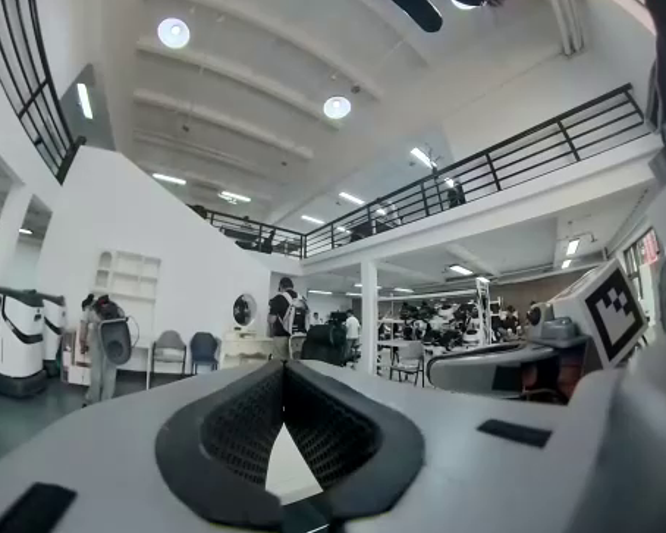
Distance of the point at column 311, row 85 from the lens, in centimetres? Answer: Roughly 373.1 cm.
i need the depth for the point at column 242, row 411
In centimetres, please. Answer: 7.2 cm.
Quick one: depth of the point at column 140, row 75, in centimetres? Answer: Maybe 249.2 cm.
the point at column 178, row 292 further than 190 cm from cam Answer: Yes.
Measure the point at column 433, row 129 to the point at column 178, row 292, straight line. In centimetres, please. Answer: About 545.1 cm apart.
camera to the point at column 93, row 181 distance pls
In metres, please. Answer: It's roughly 1.937 m from the lens.
